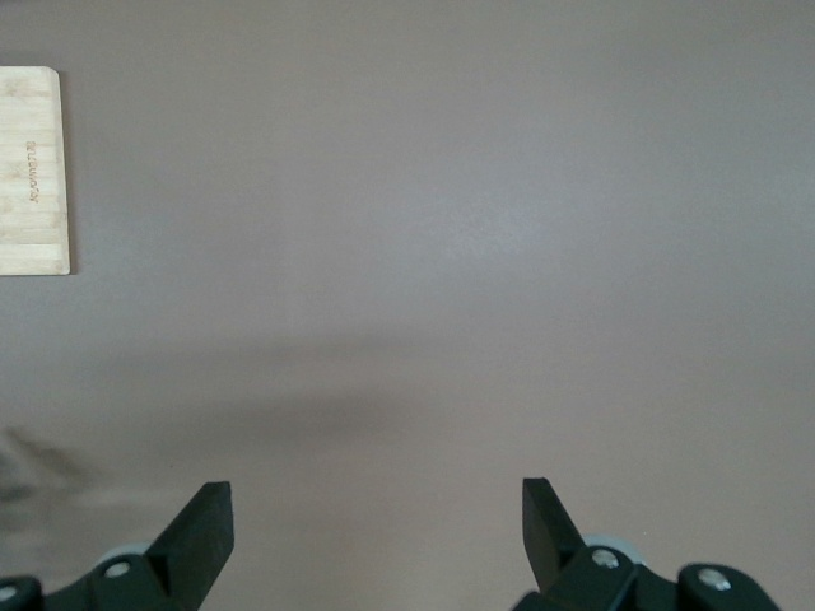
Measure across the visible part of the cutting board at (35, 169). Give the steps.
True span ≈ 23.8 cm
Edge pixels: (35, 68), (35, 274)
Span in pixels = 274 - 68 = 206 px
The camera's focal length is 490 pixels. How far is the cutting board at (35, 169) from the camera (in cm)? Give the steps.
Depth = focal length * true span / span in pixels = 490 * 23.8 / 206 = 56.6 cm
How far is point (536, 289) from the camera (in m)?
0.60
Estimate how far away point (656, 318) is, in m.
0.60
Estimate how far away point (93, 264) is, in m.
0.59
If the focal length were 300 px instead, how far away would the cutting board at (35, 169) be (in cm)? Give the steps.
Depth = focal length * true span / span in pixels = 300 * 23.8 / 206 = 34.7 cm
